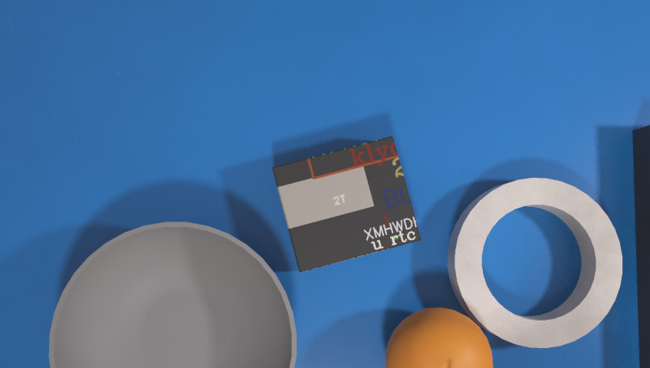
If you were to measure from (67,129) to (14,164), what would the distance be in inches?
1.67

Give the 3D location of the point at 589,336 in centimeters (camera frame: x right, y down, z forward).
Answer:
(18.2, 10.5, 46.7)

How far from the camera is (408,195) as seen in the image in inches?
17.38

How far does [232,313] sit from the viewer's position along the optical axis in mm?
458

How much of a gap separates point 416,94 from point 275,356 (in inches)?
8.00

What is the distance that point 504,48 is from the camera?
1.581 feet

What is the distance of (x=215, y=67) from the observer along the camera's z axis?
18.72 inches

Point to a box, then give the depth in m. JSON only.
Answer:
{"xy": [346, 204], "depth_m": 0.440}

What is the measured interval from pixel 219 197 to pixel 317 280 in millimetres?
89

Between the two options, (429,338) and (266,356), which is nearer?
(429,338)

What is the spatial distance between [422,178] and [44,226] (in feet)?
0.862

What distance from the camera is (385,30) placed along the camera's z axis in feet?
1.577

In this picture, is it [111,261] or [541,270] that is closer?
[111,261]

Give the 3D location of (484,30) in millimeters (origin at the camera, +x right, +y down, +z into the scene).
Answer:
(114, -109, 483)

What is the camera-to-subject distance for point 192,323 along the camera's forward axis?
17.99 inches

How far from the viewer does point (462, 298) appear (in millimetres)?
446

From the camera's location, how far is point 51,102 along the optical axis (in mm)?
471

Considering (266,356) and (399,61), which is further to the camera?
(399,61)
